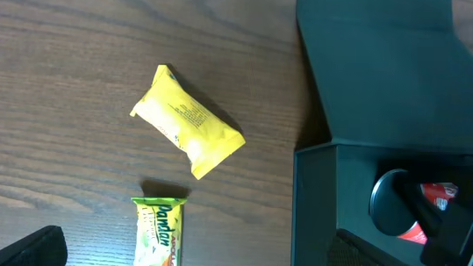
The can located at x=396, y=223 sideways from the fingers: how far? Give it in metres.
I'd say 0.174 m right.
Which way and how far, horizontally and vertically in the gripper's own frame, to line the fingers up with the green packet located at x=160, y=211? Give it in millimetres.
The alignment correction needed for the green packet located at x=160, y=211 in the tool frame is 33 mm left and 110 mm down.
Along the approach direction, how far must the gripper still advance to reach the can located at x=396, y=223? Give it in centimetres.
About 11.7 cm along the axis.
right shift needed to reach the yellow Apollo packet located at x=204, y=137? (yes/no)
Yes
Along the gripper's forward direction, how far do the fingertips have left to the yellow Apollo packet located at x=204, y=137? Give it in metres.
0.186 m along the approach axis.
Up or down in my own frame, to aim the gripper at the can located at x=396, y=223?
To aim directly at the can located at x=396, y=223, the end effector must shift, in its own frame, down.
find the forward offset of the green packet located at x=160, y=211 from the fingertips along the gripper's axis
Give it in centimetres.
About 14.9 cm, forward only.
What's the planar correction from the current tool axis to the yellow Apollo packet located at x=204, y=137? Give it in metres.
It's 0.011 m right and 0.049 m down in the gripper's frame.
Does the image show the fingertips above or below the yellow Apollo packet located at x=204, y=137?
In the image, the fingertips are below the yellow Apollo packet located at x=204, y=137.
